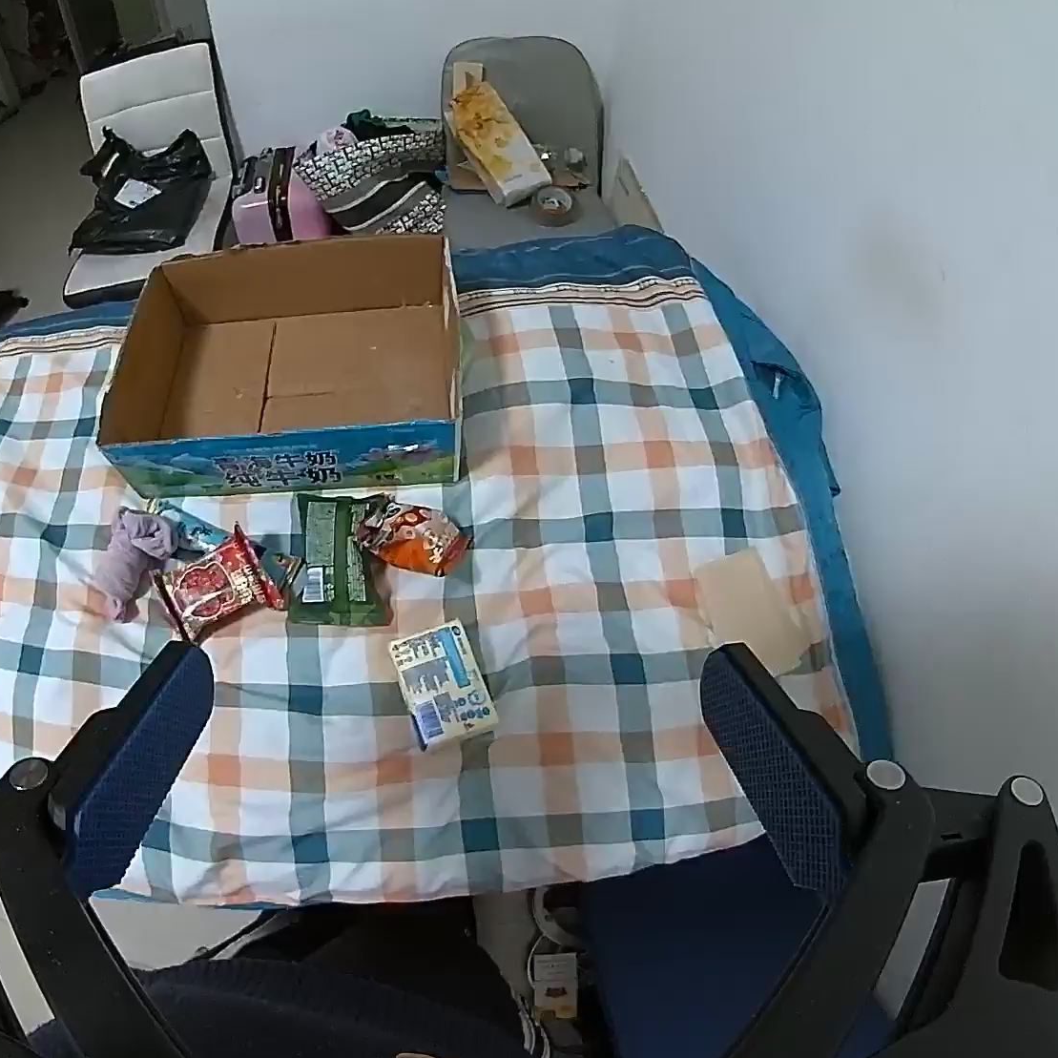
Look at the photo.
1. To drag the red snack packet at pixel column 217, row 580 toward the centre of the photo, which way should it be pulled, left or right?
right
2. Counting pixel columns from the left edge, does the red snack packet at pixel column 217, row 580 sit in a lower-numbered column than the tissue pack at pixel column 446, row 680?
yes
3. Ignoring the half of the frame that the part of the pink suitcase at pixel column 270, row 208 is in, which half remains to look at, left or right?
right
